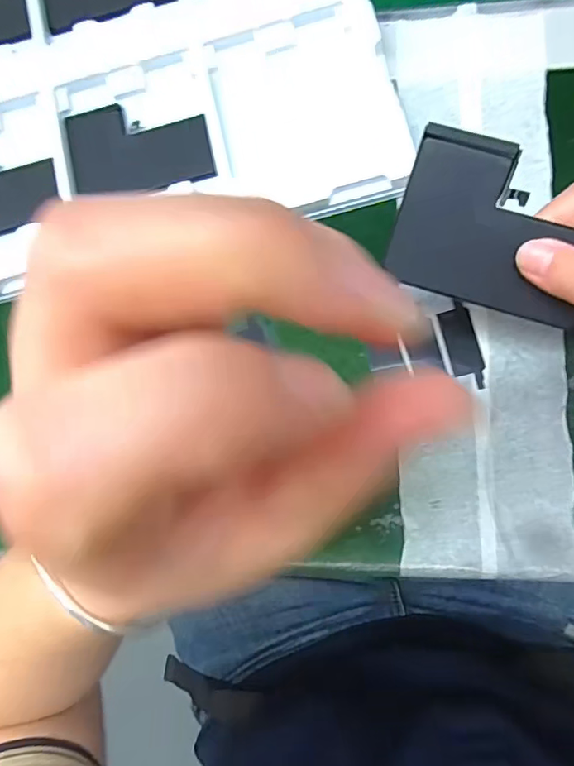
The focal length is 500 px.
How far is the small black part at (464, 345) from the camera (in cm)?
28.6
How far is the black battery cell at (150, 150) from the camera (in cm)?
30.9
